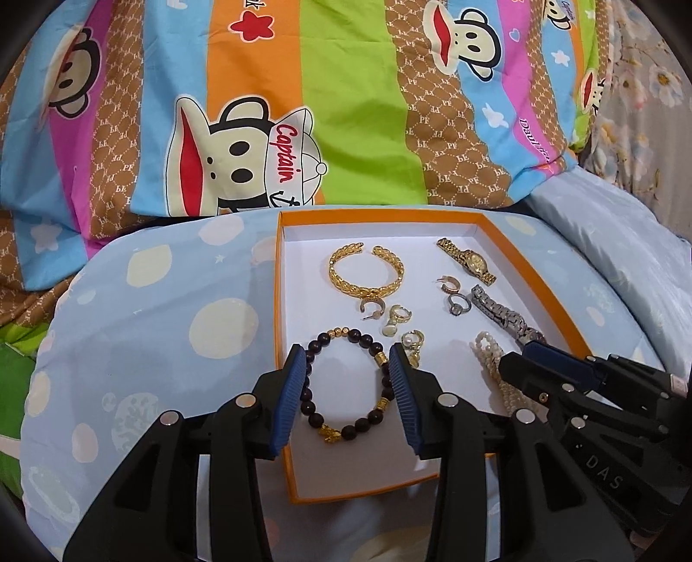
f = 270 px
Need to know the nearer one: the silver watch at (502,314) or the gold watch at (469,260). -> the silver watch
Need to know the nearer one: the striped monkey-print quilt at (303,108) or the orange-rimmed white tray at (279,303). -> the orange-rimmed white tray
Need to know the nearer one: the pale blue spotted cushion at (173,311) or pixel (166,194). -> the pale blue spotted cushion at (173,311)
Need to know the nearer one: pixel (141,134) or pixel (507,328). -> pixel (507,328)
Need to know the nearer one: pixel (294,80) or pixel (530,209). -> pixel (294,80)
Need to know the nearer one: pixel (324,428) or pixel (357,102). -> pixel (324,428)
How far is the pale blue spotted cushion at (173,311) from the silver watch at (502,314)? -> about 9.8 inches
